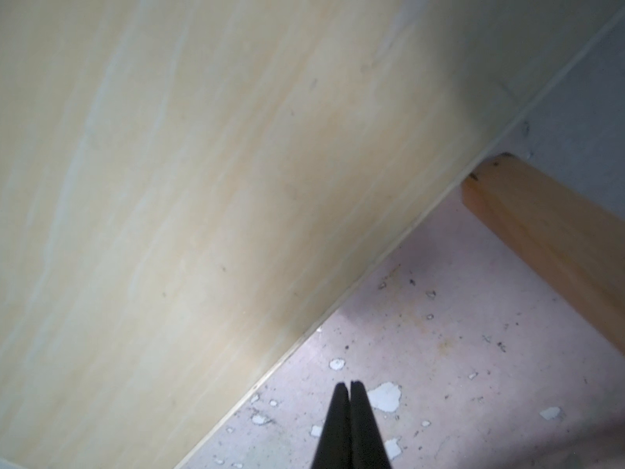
(1) Estimate how far the easel leg at (594, 264) sits to the left or right of the gripper tips.
Solution: 5.7 cm right.
